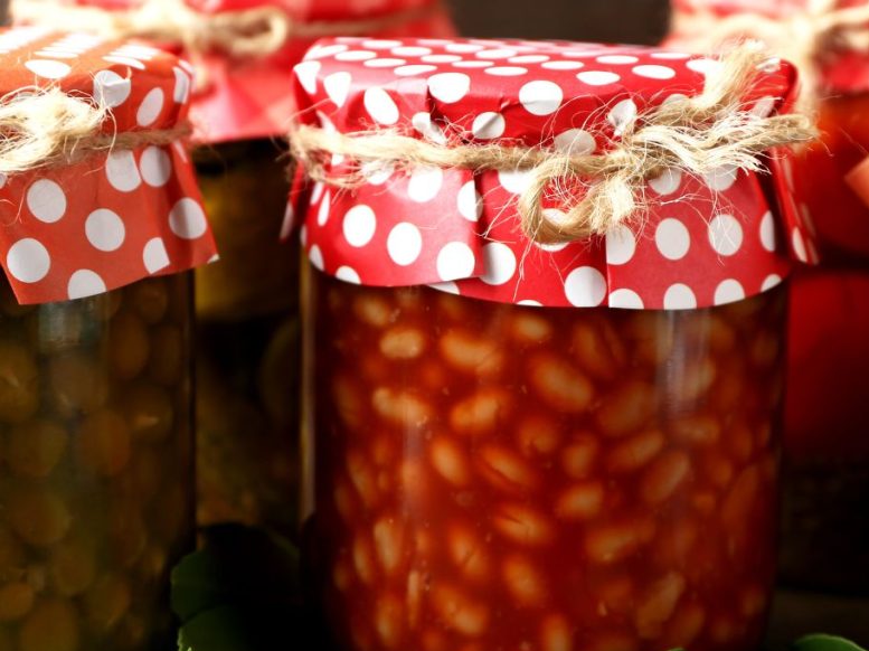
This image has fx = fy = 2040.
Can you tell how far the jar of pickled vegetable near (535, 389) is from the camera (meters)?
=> ~0.347 meters.
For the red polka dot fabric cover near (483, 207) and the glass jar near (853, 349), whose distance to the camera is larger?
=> The glass jar.
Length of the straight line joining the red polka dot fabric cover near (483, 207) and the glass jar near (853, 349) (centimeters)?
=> ~11.3 centimeters.
